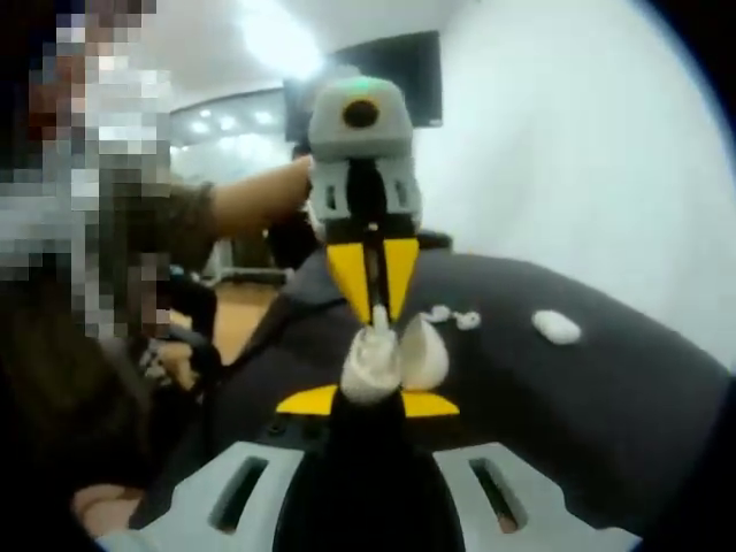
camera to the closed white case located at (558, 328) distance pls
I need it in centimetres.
18.5 centimetres
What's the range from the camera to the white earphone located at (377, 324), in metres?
0.125 metres
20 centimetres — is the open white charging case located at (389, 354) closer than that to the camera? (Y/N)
Y
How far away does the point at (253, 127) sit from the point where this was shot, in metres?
2.316 metres
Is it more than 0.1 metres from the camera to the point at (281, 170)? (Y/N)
Y
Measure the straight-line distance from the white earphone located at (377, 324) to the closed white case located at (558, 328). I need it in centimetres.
19.6 centimetres
